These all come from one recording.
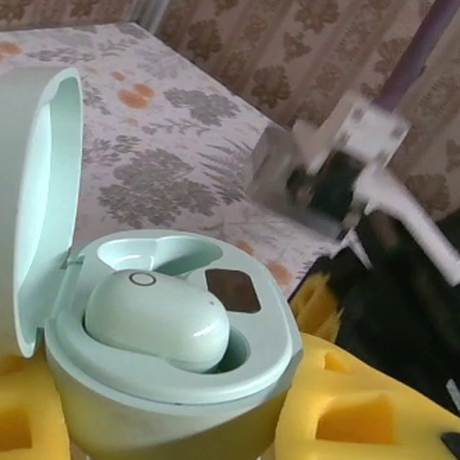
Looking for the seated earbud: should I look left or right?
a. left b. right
a.
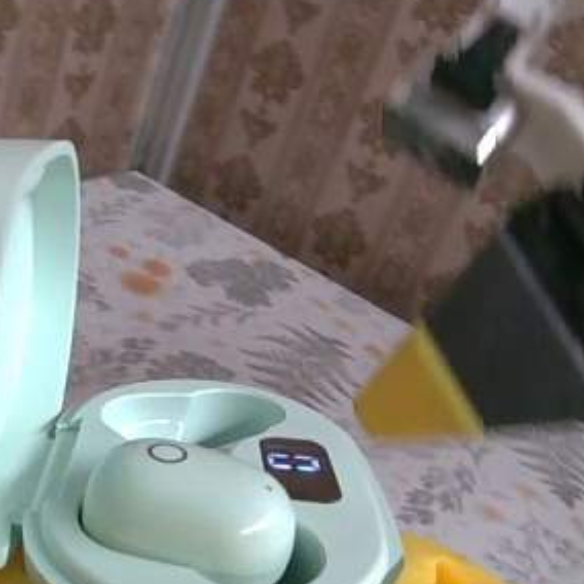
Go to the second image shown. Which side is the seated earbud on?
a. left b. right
a.
